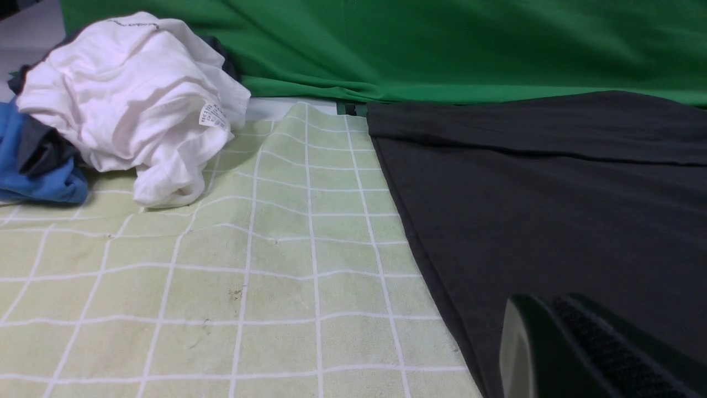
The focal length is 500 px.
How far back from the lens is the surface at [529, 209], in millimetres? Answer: around 430mm
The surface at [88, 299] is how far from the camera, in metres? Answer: around 0.313m
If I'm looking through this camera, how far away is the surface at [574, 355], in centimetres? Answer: around 9.3cm
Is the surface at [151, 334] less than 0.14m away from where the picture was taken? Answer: nope
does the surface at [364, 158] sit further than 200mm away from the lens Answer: yep
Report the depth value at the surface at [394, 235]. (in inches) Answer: around 15.5in
